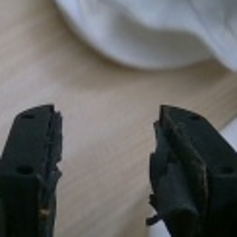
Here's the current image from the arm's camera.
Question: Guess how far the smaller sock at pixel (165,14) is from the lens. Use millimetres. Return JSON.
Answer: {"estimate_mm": 154}

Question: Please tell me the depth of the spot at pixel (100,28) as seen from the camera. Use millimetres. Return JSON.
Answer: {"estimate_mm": 167}

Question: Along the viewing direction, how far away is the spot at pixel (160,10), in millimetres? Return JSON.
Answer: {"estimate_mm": 154}

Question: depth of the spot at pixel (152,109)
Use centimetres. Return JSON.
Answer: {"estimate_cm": 16.7}

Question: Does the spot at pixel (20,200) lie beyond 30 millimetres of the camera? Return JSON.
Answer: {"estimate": true}

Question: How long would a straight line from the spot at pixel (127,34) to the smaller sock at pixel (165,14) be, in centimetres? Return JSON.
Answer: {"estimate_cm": 2.2}

